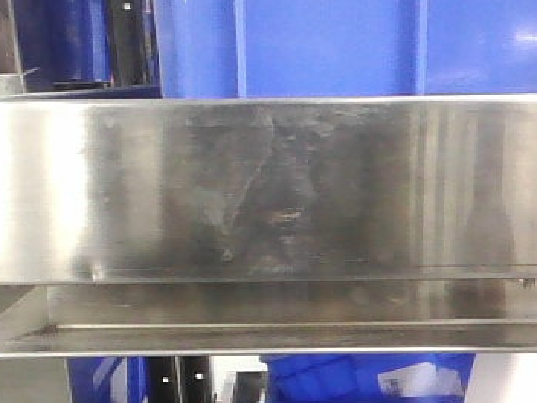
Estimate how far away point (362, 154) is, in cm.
27.8
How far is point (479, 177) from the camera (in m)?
0.279
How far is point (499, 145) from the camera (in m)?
0.277
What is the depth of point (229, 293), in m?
0.324
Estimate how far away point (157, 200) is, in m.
0.283
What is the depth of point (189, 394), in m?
1.246
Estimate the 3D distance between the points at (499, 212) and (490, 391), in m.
0.629
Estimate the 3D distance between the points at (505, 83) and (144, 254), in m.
0.153
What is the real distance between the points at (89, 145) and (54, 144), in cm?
1.3
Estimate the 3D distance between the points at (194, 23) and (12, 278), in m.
0.119
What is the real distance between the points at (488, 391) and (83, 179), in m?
0.689
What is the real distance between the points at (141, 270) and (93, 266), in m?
0.018
